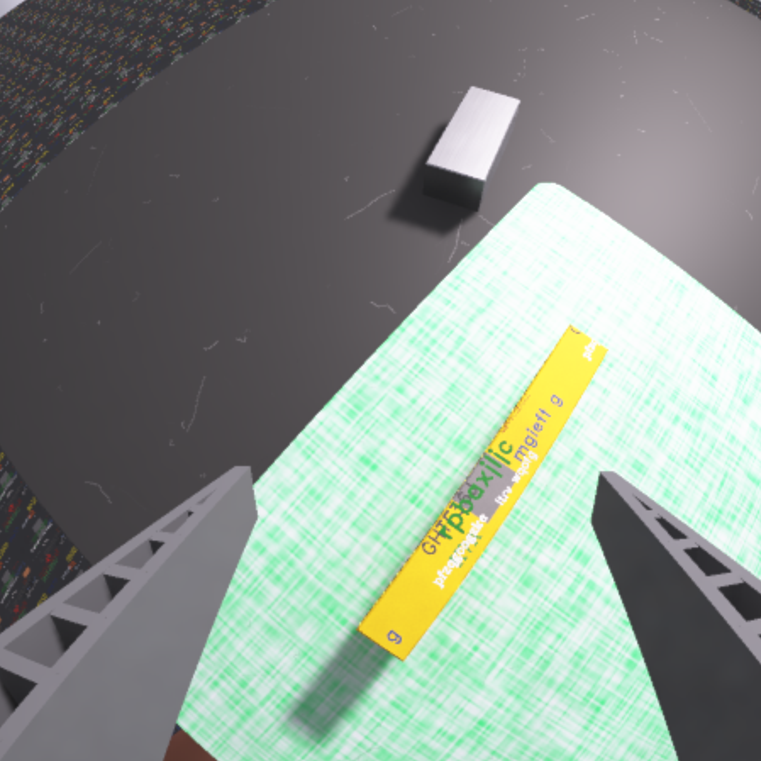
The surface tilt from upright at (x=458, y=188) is 0°.
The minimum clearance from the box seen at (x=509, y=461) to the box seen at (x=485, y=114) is 4 inches.
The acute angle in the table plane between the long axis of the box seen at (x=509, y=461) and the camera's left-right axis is 53°.
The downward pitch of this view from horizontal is 69°.
